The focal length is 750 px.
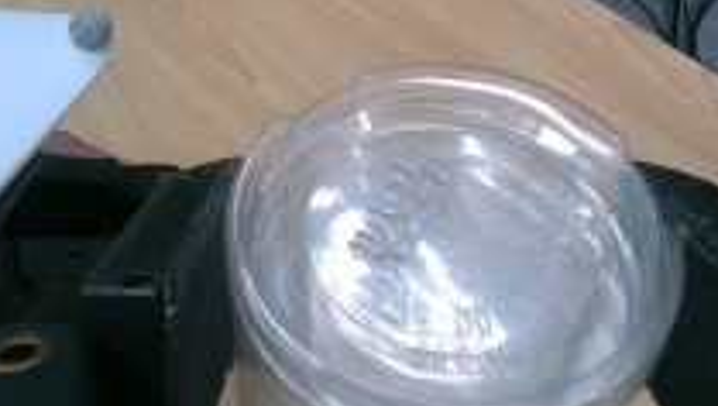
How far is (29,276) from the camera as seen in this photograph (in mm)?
153

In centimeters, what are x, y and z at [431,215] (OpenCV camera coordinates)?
(0.9, 0.1, 8.9)

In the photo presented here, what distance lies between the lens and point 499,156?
94mm

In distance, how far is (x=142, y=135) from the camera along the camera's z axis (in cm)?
35.1

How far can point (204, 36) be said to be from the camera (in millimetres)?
399

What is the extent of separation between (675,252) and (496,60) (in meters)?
0.32

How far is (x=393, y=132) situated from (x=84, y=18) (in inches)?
2.16

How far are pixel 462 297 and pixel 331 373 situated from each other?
1.7cm

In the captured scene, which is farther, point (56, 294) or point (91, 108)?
point (91, 108)

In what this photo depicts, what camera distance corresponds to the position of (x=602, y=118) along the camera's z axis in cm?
37.1

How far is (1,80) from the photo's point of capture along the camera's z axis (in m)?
0.10

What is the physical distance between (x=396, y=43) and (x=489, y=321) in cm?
33.7

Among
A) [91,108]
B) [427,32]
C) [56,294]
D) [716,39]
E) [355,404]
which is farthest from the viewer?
[716,39]

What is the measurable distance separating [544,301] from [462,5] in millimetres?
367

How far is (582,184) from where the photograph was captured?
0.09 metres

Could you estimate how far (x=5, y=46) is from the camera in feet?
0.35

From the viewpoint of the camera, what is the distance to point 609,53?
403 millimetres

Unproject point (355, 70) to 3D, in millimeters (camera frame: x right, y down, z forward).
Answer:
(-2, -69, 386)

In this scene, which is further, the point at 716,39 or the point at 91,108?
the point at 716,39

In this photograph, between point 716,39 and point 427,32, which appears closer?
point 427,32

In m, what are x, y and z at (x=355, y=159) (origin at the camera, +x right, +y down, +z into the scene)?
(0.000, -0.005, 0.093)

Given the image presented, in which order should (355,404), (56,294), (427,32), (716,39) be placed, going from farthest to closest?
(716,39) → (427,32) → (56,294) → (355,404)

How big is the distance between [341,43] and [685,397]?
33.8 centimetres
